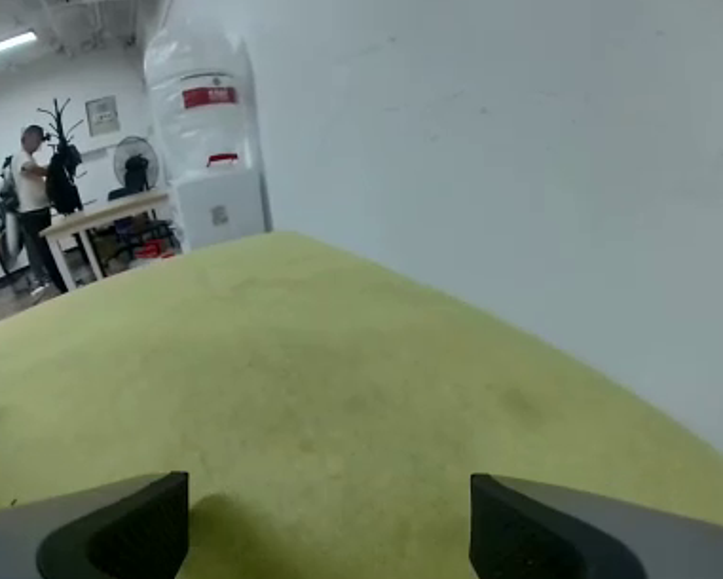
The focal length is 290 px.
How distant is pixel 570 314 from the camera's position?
0.33 m

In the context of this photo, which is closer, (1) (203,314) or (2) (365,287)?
(1) (203,314)

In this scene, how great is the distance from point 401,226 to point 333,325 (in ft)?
1.21

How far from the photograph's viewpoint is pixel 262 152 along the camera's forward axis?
0.86m

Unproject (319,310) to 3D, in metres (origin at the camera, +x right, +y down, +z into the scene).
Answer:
(-0.032, 0.016, 0.219)

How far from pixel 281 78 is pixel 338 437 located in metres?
0.86

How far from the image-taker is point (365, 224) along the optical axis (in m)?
0.60

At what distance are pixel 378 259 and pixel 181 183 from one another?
2.139 feet

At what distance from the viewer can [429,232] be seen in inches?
18.90

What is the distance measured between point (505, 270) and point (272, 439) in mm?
382

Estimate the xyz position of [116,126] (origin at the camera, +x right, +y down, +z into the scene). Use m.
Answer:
(-3.339, -2.467, 3.030)

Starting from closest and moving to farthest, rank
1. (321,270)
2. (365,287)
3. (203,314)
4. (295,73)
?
(203,314), (365,287), (321,270), (295,73)

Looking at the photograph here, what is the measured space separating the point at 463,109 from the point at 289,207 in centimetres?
58.5

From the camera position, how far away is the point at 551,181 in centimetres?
31.2

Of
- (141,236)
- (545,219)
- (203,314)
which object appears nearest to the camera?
(203,314)

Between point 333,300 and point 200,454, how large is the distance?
6.05 inches

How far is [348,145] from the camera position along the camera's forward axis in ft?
1.87

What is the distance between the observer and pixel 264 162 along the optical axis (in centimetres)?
87.3

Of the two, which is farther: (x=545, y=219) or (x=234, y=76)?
(x=234, y=76)

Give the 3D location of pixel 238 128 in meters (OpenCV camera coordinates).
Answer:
(-0.390, -0.544, 0.851)

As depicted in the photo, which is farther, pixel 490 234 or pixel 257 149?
pixel 257 149

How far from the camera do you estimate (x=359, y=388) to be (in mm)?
148

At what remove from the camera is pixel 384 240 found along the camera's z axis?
57.1 centimetres
